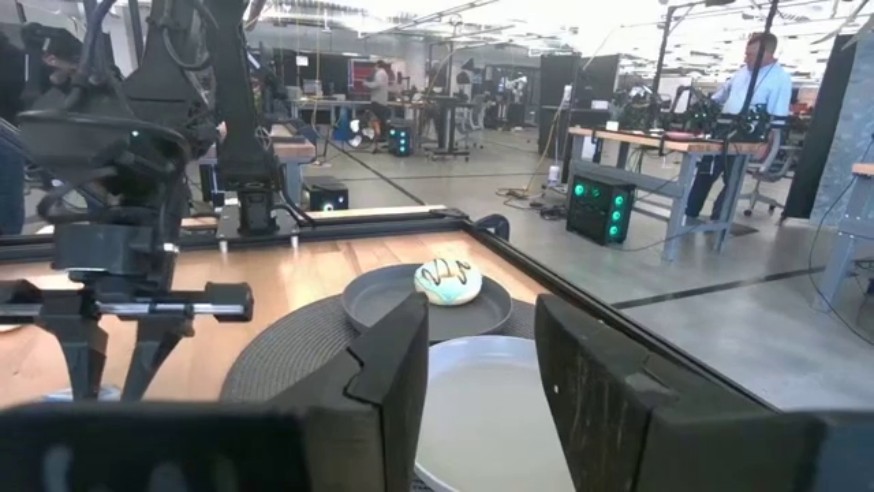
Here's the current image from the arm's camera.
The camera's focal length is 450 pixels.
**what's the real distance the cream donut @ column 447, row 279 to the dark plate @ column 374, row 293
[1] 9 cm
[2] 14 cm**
[1]

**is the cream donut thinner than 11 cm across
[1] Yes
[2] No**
[1]

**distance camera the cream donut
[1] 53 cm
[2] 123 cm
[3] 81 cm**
[1]

